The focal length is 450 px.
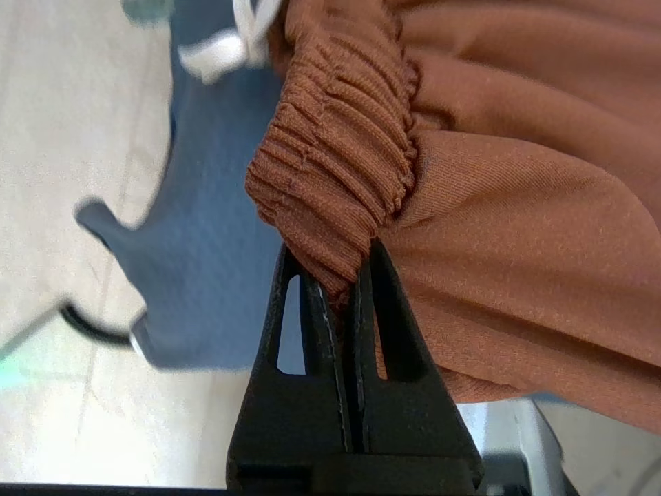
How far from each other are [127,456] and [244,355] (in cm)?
60.5

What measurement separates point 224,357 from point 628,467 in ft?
3.917

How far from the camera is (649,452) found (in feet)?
3.630

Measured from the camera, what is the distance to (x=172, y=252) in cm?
24.1

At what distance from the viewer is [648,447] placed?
1.106m

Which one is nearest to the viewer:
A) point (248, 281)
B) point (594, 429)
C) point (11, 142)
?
point (248, 281)

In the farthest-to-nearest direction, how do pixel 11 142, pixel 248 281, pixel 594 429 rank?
pixel 594 429 → pixel 11 142 → pixel 248 281

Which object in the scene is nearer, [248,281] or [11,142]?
[248,281]

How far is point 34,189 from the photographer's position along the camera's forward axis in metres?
0.661

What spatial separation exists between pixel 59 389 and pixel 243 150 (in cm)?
64.7

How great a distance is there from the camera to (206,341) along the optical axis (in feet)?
0.848

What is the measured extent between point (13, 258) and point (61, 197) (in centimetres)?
11.9

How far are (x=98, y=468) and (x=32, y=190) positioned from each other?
46.1 cm

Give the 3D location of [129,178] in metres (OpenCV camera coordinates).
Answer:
(-0.334, -0.115, 0.716)

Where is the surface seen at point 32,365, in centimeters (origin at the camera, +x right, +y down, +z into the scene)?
(-46.8, 18.4, 65.7)

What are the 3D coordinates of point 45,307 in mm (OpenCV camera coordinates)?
(-449, 94, 666)

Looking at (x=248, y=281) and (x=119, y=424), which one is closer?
(x=248, y=281)

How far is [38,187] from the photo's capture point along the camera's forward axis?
26.11 inches

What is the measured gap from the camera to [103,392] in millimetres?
697

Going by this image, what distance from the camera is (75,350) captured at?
0.681 m

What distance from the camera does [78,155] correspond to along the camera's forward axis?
2.249ft

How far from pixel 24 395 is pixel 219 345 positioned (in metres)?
0.597
